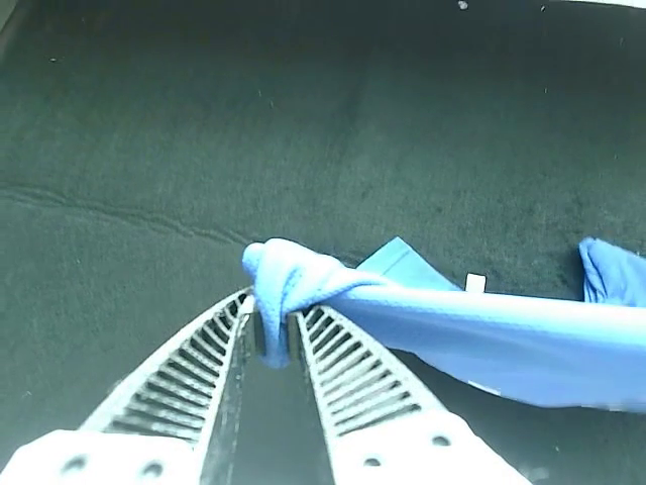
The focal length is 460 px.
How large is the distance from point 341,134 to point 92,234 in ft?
0.783

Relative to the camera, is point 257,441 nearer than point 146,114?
Yes

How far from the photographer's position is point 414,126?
40.5cm

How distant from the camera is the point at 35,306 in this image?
1.280ft

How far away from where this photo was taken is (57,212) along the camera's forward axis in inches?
16.66

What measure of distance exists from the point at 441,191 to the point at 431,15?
196 millimetres

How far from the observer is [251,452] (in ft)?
1.073

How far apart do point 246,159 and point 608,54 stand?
1.092 feet

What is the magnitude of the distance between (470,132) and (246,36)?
0.817 feet

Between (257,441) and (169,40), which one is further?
(169,40)

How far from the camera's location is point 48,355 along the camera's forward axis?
1.216 feet

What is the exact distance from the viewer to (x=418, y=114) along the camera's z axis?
0.410m

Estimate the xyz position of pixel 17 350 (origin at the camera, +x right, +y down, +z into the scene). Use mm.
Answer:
(-241, 95, 377)

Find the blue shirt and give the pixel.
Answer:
[302, 283]

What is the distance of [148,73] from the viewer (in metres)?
0.475

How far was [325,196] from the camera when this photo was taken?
38.9 cm

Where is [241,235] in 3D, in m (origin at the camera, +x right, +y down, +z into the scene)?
(-0.058, 0.001, 0.383)
